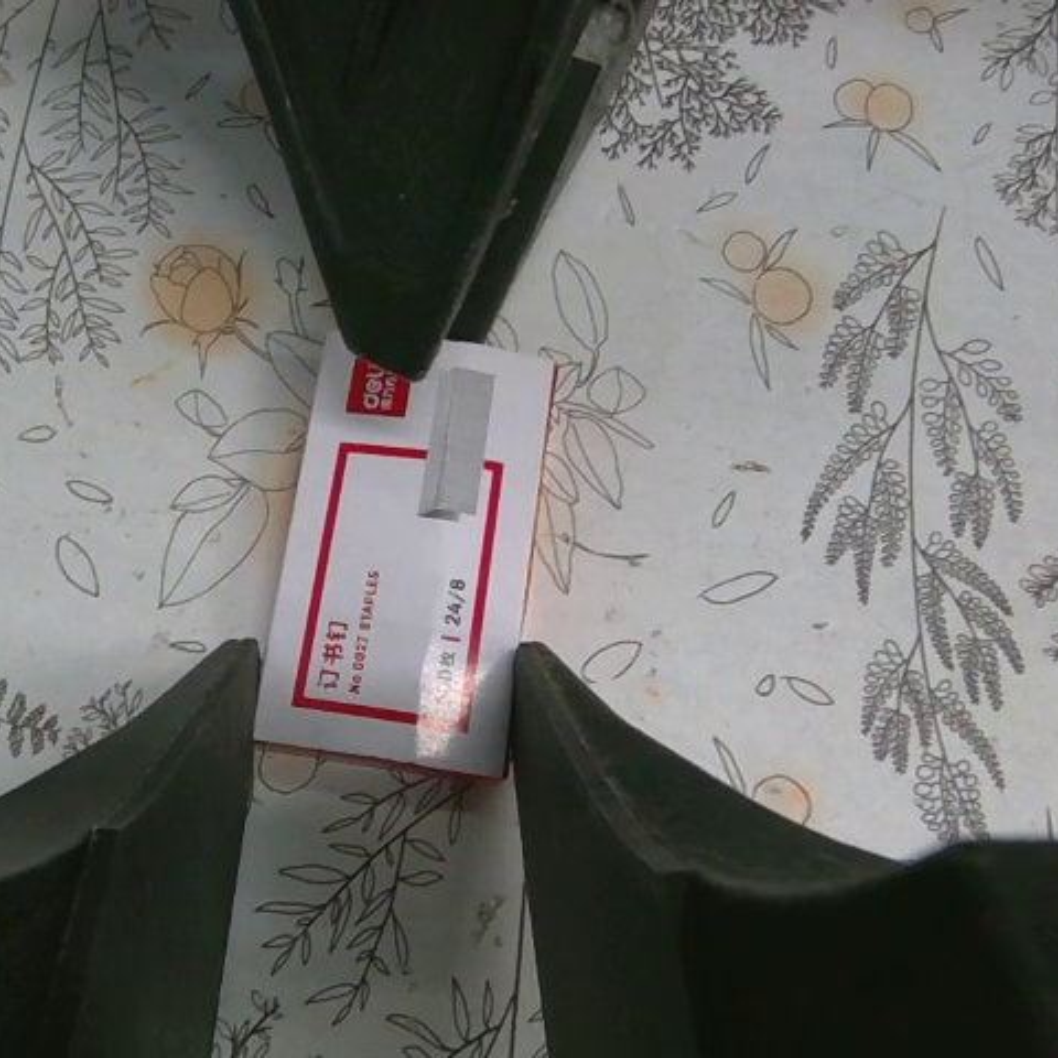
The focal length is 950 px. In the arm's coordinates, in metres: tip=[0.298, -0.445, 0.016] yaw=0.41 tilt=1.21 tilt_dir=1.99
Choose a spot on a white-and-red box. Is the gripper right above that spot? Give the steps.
White-and-red box: pixel (400, 605)
Where the gripper would land: (387, 658)
Gap right in the picture ≈ 0.002 m
Gap up in the picture ≈ 0.007 m
Picture right, in the arm's axes = (cos(yaw), sin(yaw)) = (cos(0.41), sin(0.41)) = (0.917, 0.399)
Picture up, in the arm's axes = (-sin(yaw), cos(yaw)) = (-0.399, 0.917)
Move = gap right × picture right + gap up × picture up = 0.002 × (0.917, 0.399) + 0.007 × (-0.399, 0.917) = (-0.001, 0.007) m
New position = tip + move = (0.298, -0.445) + (-0.001, 0.007) = (0.297, -0.438) m
Distance to move = √((-0.001)² + 0.007²) = 0.007 m
Lined up (within 0.02 m)? 0.007 < 0.02, so yes
